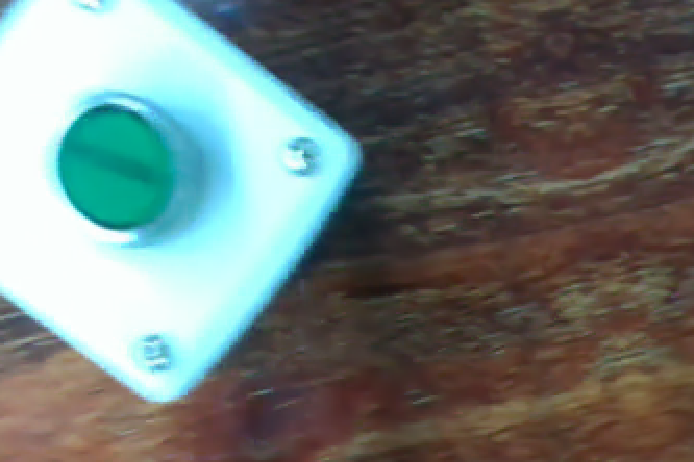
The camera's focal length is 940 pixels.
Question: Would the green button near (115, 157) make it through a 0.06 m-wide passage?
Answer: Yes.

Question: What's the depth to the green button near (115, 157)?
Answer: Approx. 0.181 m.

